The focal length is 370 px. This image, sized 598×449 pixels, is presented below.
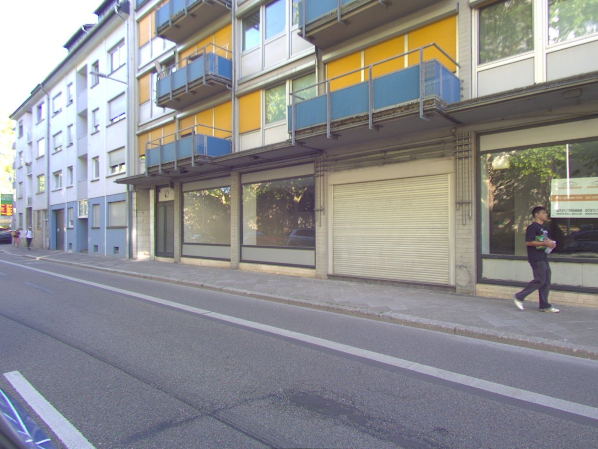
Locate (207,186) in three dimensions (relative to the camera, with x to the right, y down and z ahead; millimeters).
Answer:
(-3549, -1442, 14590)

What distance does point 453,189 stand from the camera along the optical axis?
807 centimetres

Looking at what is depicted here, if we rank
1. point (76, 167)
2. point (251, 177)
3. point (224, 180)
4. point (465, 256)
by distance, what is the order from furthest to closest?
point (76, 167) > point (224, 180) > point (251, 177) > point (465, 256)

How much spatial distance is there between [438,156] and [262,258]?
256 inches

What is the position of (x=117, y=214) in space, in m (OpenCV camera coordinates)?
(-9.83, -0.55, 20.54)

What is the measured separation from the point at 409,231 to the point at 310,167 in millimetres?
3604

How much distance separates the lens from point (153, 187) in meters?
17.5

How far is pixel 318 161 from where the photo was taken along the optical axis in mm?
10457

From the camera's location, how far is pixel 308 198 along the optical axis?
72.0ft

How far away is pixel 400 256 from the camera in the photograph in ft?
29.4

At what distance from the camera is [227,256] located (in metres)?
13.7

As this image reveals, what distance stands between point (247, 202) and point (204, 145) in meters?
2.39

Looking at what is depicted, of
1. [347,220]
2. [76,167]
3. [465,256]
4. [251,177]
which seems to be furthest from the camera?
[76,167]

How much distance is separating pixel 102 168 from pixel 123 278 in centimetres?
1110

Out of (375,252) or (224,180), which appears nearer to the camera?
(375,252)

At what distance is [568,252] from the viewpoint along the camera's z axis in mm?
6707

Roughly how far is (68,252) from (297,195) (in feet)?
55.1

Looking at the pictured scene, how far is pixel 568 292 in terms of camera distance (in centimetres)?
663

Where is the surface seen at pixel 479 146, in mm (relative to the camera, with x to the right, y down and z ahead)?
(3780, -1582, 7698)

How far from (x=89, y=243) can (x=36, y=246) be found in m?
12.8

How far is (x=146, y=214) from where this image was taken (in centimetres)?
1900

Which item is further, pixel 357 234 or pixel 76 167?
pixel 76 167

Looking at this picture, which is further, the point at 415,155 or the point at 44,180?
the point at 44,180
